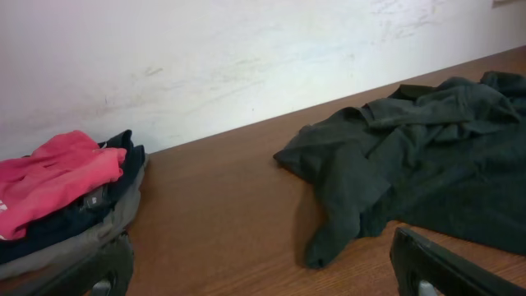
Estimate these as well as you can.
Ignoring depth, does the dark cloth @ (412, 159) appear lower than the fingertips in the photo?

no

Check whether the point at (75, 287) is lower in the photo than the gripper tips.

yes

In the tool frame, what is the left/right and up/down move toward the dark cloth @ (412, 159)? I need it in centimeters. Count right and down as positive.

(19.6, 9.5)

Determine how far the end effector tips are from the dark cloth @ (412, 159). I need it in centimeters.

32.2

